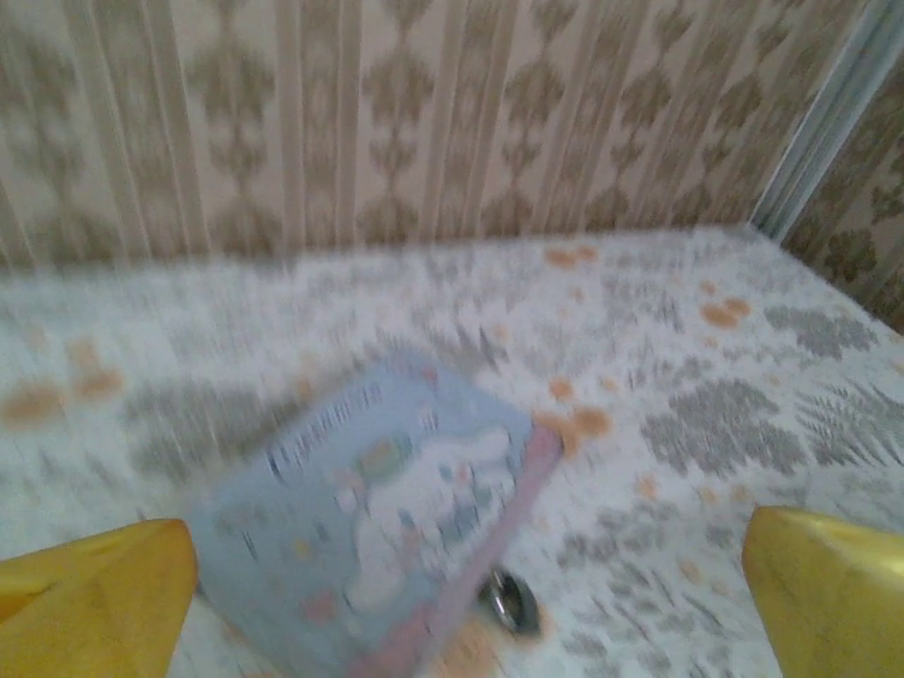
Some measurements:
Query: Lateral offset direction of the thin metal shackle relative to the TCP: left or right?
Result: right
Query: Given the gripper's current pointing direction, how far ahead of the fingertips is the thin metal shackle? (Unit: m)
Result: The thin metal shackle: 0.136m.
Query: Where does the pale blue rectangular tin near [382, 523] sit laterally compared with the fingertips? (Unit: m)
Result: That's 0.039m left.
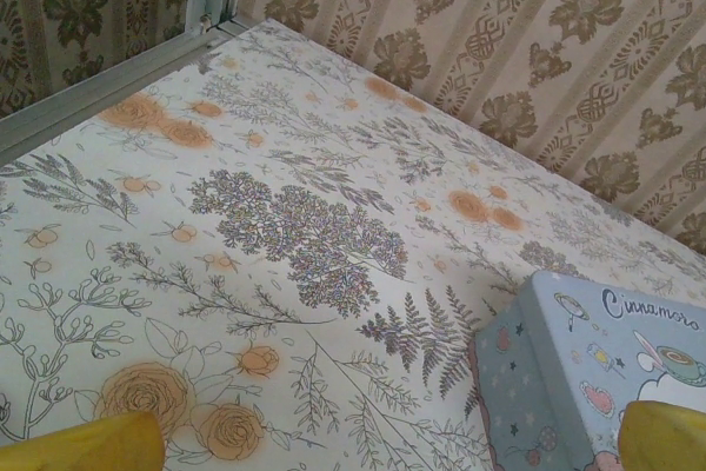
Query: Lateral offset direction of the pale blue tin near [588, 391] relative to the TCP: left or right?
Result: right
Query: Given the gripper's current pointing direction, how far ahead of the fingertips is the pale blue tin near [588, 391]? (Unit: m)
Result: The pale blue tin near [588, 391]: 0.099m.
